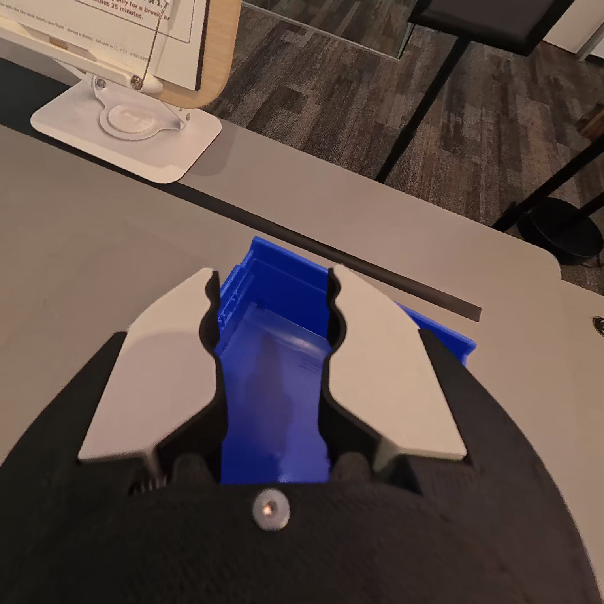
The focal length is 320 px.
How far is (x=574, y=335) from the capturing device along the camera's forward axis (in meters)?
0.500

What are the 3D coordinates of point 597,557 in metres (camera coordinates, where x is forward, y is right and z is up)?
(0.356, 0.290, -0.252)

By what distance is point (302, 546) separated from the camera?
0.048m

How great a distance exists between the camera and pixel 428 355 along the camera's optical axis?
3.48 inches

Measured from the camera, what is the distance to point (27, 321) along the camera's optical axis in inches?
11.51

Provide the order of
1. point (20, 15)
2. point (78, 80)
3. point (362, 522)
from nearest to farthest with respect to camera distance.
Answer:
point (362, 522), point (20, 15), point (78, 80)

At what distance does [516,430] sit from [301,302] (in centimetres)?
25.9

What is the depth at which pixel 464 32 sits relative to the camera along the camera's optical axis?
1.941 feet

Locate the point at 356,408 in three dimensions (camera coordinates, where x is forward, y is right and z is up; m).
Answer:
(0.073, 0.011, -0.023)

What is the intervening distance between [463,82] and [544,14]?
84.07 inches

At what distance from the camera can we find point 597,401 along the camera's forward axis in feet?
1.481

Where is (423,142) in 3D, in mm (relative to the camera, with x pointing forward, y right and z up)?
(1834, 676, 912)

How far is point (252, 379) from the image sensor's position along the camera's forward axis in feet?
1.060

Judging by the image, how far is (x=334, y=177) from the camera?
0.487m

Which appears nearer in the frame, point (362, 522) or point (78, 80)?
point (362, 522)

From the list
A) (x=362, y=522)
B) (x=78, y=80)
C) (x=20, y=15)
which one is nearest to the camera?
(x=362, y=522)

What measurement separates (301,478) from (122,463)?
0.273 m

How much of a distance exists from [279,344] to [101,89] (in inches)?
18.25

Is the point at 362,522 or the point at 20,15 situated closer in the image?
the point at 362,522

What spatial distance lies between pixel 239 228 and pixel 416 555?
39.1cm

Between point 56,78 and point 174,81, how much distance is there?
329mm

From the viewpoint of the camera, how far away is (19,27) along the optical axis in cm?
26.9
